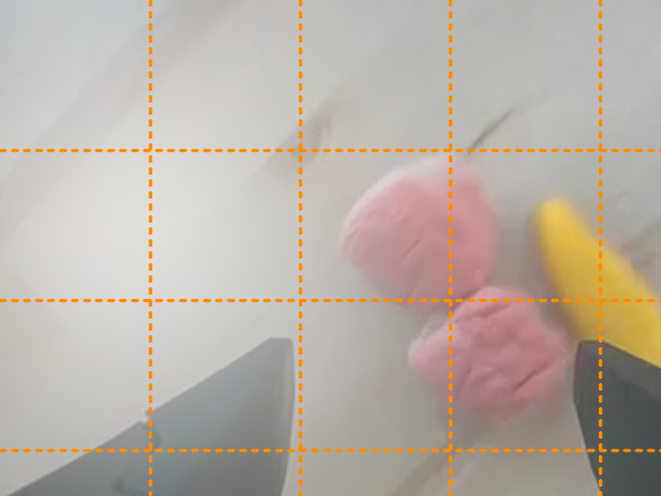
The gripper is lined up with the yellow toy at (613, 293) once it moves 4 centimetres to the right and 0 centimetres up.
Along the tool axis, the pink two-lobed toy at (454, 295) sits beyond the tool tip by 2 centimetres.
